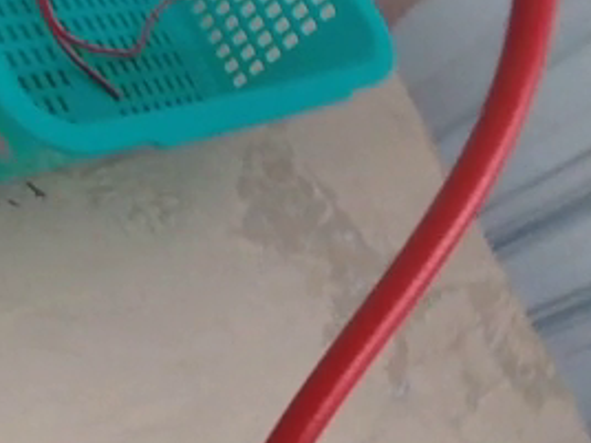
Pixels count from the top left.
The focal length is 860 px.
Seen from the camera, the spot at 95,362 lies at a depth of 40.1 centimetres.
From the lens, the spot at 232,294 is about 48.1 centimetres away.
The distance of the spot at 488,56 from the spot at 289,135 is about 23.4 centimetres.
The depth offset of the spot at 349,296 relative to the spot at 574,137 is -15.7 centimetres.
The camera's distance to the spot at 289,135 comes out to 57.9 centimetres.
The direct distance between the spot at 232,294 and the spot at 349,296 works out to 9.6 centimetres.
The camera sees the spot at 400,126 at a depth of 67.4 centimetres.
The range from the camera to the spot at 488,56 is 73.3 centimetres.
